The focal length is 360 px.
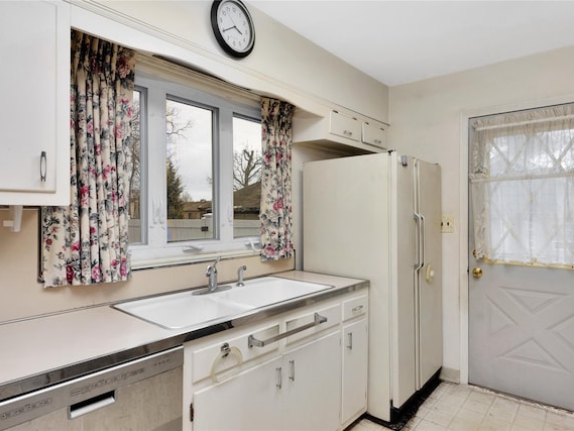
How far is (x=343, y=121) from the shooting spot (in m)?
2.67

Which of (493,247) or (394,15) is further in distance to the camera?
(493,247)

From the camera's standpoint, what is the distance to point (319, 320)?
1925mm

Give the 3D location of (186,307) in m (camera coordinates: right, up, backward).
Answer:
(-0.52, -0.47, -1.87)

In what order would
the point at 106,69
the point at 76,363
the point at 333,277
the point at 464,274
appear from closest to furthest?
1. the point at 76,363
2. the point at 106,69
3. the point at 333,277
4. the point at 464,274

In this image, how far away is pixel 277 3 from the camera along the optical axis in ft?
6.59

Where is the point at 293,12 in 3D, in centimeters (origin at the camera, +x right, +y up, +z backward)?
(3, 117, -209)

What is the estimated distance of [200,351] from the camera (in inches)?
53.7

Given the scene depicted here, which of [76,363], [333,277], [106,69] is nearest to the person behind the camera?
[76,363]

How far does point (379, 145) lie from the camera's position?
3169mm

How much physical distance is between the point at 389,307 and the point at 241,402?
3.79ft

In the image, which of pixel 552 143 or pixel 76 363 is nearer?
pixel 76 363

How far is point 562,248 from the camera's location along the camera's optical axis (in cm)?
253

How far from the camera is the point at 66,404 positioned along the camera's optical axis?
101cm

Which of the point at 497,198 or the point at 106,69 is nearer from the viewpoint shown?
the point at 106,69

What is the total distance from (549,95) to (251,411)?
283 cm

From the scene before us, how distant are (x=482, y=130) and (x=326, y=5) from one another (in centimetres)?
163

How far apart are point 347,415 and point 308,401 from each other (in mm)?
447

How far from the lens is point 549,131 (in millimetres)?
2569

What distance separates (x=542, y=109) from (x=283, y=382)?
101 inches

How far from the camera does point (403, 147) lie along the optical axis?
3258mm

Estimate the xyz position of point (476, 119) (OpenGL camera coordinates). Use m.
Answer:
(1.51, 0.77, -2.90)

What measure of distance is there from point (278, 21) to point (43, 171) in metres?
1.62
